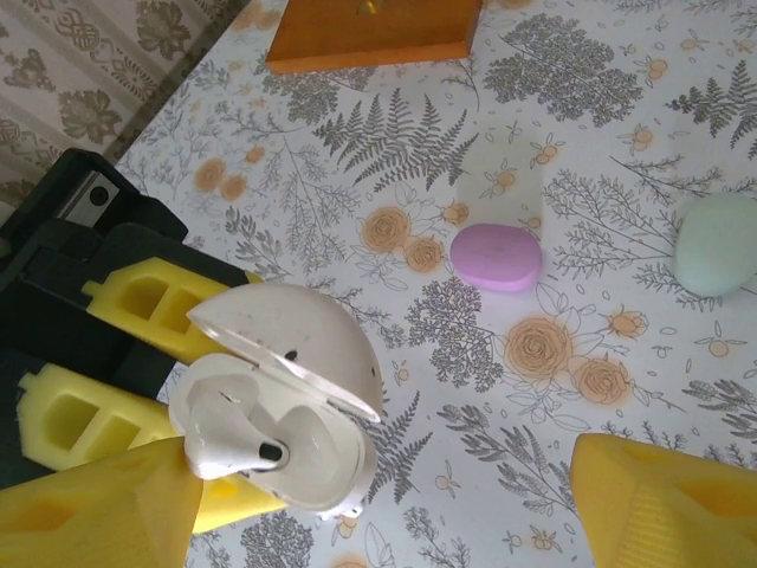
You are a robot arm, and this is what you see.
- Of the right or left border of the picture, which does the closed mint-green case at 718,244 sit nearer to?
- right
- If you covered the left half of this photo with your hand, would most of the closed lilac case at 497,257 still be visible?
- yes
